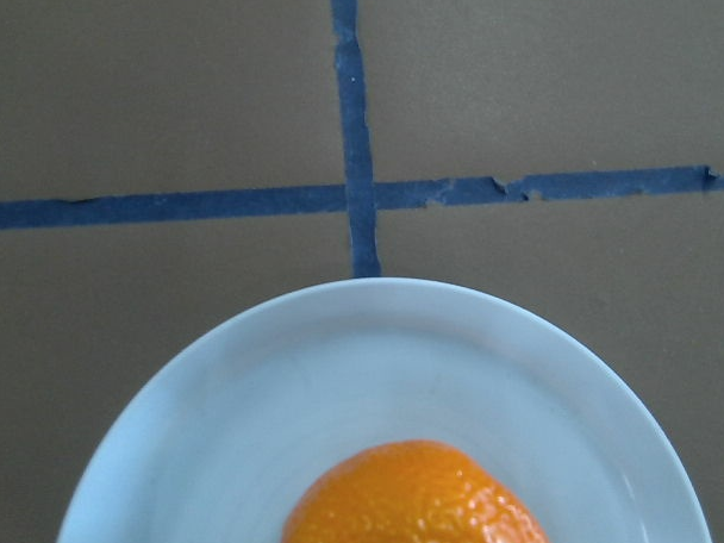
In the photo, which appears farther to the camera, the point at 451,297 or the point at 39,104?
the point at 39,104

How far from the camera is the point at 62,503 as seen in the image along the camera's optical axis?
0.565ft

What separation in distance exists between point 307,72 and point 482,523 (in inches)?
6.16

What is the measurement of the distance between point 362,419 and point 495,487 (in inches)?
1.76

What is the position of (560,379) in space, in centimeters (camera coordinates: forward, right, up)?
(17.3, 6.2, -3.4)

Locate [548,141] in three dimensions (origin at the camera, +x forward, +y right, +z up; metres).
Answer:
(0.199, 0.067, 0.047)

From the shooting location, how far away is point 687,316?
19.0cm

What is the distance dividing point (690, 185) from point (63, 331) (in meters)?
0.223

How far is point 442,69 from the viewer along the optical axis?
0.659 feet

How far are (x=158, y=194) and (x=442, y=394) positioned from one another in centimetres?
11.7

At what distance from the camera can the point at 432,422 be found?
0.579 feet

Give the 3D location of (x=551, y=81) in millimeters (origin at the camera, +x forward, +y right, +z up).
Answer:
(203, 70, 70)

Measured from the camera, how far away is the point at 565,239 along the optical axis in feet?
0.632

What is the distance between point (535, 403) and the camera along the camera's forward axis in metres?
0.176

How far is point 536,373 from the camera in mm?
175

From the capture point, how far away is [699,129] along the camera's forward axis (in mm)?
202

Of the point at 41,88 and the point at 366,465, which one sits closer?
the point at 366,465

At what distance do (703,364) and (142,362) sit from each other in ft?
0.618

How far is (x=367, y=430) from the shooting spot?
17.6cm
